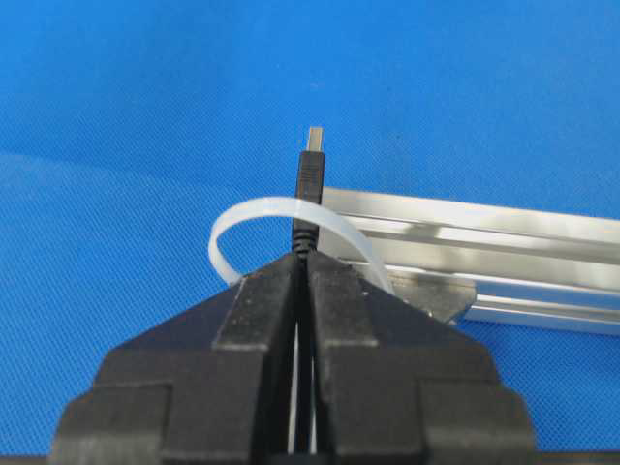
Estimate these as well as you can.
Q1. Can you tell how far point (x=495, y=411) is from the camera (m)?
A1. Point (x=495, y=411) sits about 0.069 meters away.

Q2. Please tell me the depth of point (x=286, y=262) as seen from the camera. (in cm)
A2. 13.7 centimeters.

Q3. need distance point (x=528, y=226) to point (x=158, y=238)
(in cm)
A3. Roughly 12.7 centimeters.

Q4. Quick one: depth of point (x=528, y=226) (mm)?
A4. I'd estimate 202 millimeters.

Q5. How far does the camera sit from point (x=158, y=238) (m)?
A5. Close to 0.227 meters.

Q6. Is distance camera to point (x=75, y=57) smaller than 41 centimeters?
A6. Yes.

